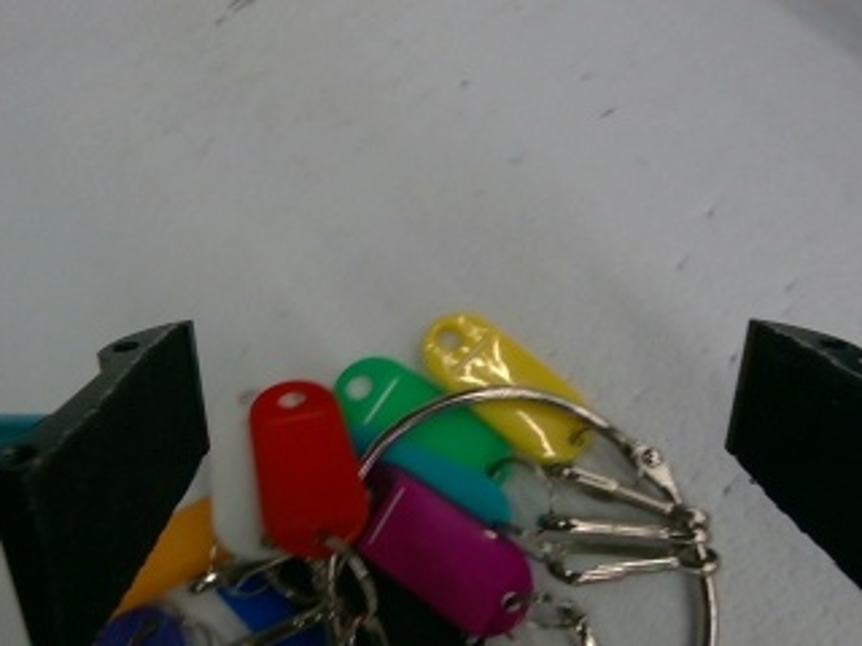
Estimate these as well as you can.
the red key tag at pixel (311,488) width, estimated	22 millimetres.
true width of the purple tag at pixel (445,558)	19 millimetres.
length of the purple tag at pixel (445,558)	36 millimetres.
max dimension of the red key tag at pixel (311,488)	38 millimetres.
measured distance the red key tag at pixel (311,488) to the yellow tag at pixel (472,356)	51 millimetres.
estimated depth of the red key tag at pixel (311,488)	122 millimetres.
